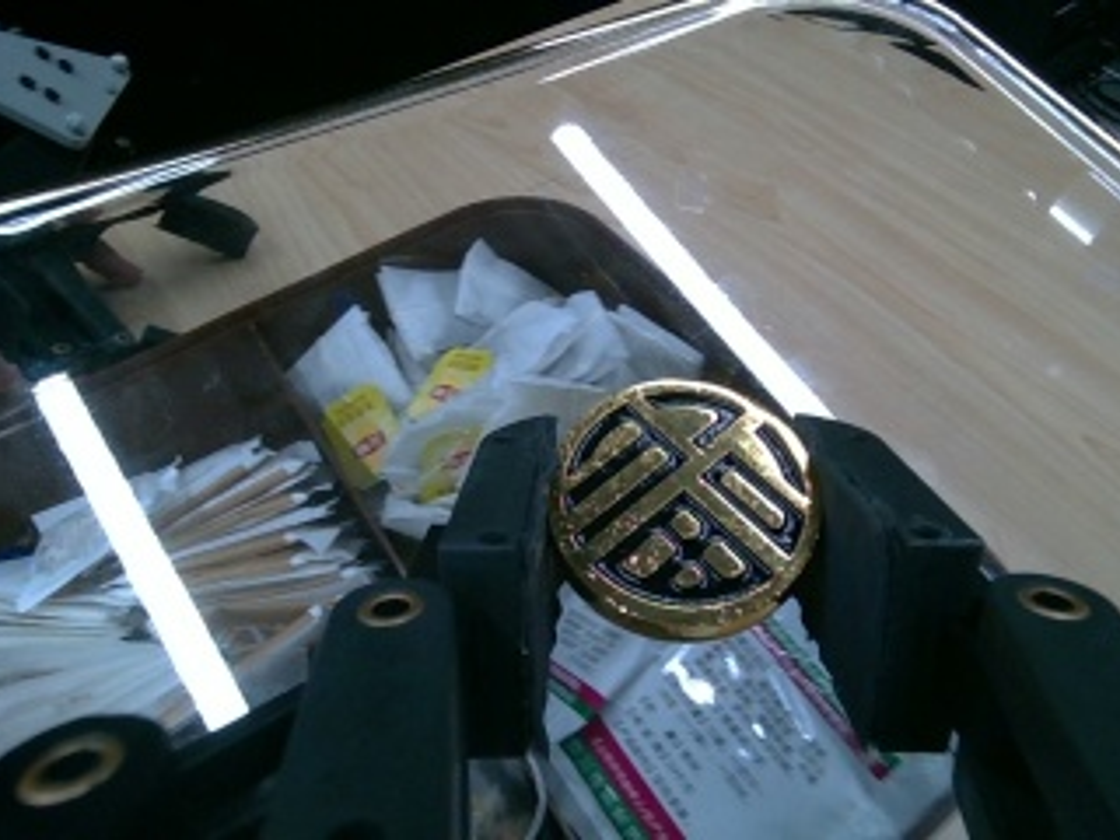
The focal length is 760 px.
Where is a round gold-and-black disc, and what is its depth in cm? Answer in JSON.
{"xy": [684, 516], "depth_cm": 9.0}
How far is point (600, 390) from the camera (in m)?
0.254
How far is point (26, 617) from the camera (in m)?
0.214
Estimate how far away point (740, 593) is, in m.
0.086
